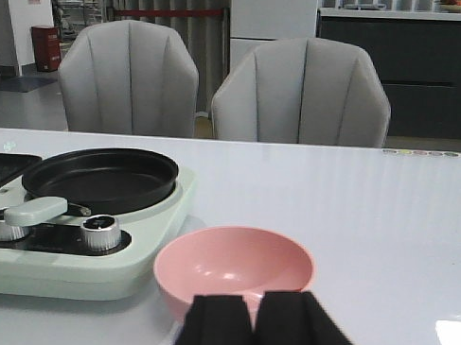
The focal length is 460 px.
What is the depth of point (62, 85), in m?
1.644
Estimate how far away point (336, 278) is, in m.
0.480
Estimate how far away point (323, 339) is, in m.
0.091
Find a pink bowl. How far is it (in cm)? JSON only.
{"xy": [237, 263], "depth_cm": 43.9}
